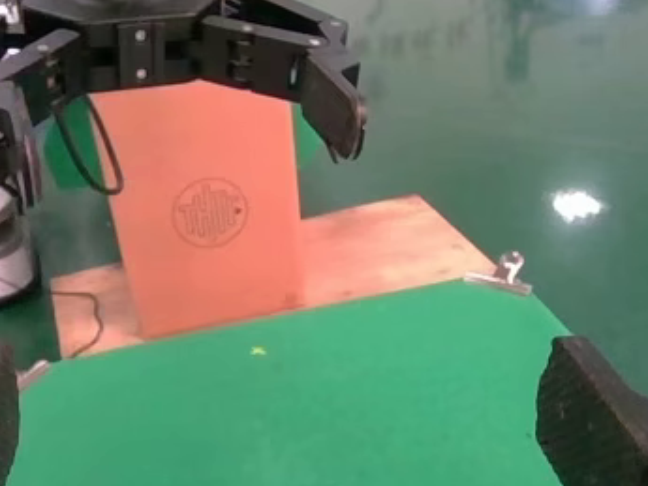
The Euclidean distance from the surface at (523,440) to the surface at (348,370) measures 170 mm.
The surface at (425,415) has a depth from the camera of 731 mm.
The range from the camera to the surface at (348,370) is 780 mm.
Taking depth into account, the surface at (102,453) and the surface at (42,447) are 57 mm apart.
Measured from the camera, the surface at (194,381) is 769 mm away.
